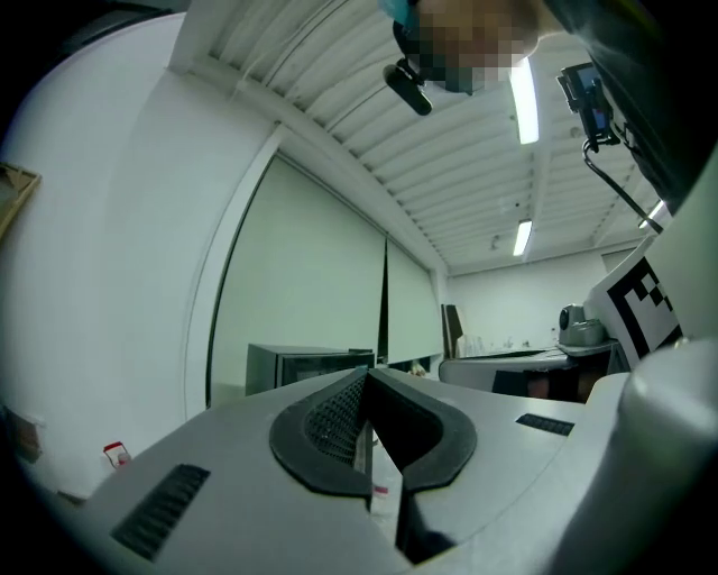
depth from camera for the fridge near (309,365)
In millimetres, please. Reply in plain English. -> The depth of the fridge near (309,365) is 467 millimetres.
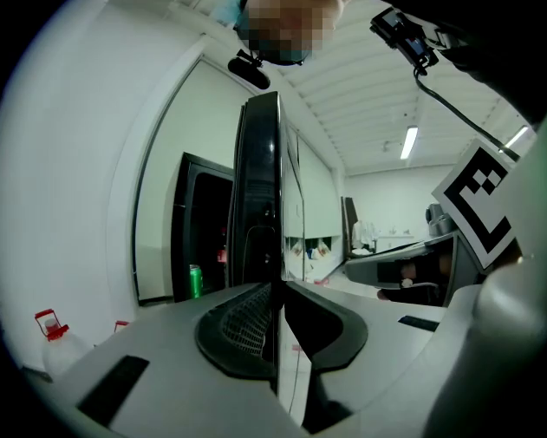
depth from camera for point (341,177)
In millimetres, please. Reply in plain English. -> The depth of point (341,177) is 3484 millimetres.
